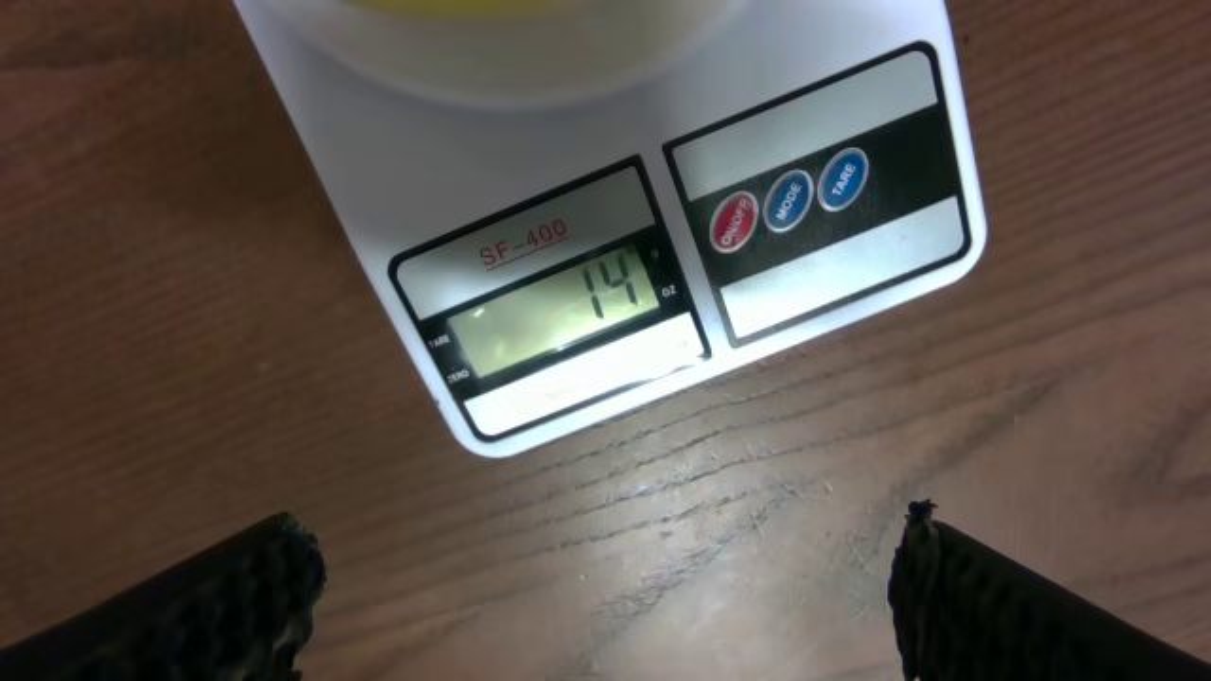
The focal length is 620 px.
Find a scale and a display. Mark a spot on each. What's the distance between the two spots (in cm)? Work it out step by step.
Scale: pixel (619, 233), depth ≈ 15.3 cm
Display: pixel (598, 294), depth ≈ 15.7 cm
Difference across the image ≈ 1.6 cm
Depth difference = 15.7 − 15.3 = 0.4 cm
Total distance = √(difference across the image² + depth difference²) = √(1.6² + 0.4²) = 1.6 cm
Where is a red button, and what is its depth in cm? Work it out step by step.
Location: (733, 220)
Edge pixels: (735, 193), (735, 250)
Span in pixels = 250 − 193 = 57 px
Physical span ≈ 1.4 cm
Distance = focal length × physical span / span in pixels = 620 × 1.4 / 57 = 15.2 cm
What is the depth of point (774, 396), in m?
0.184
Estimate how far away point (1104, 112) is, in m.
0.168
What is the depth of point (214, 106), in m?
0.163
